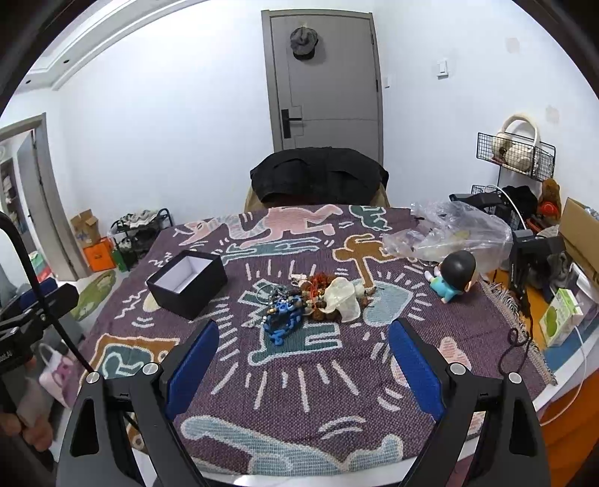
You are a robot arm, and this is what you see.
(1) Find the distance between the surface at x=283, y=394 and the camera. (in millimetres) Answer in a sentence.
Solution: Relative to the camera, the surface at x=283, y=394 sits at a depth of 234 mm.
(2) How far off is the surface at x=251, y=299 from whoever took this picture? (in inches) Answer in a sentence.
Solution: The distance between the lens and the surface at x=251, y=299 is 14.9 in.
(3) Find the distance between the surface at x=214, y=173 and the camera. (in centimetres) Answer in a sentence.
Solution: Looking through the camera, the surface at x=214, y=173 is about 168.2 cm away.
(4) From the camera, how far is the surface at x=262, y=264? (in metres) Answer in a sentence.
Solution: The surface at x=262, y=264 is at a depth of 0.466 m.
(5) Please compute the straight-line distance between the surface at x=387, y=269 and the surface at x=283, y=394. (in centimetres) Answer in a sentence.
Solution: The actual distance between the surface at x=387, y=269 and the surface at x=283, y=394 is close to 29.2 cm.
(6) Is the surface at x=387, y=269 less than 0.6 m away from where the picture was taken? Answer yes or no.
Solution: yes
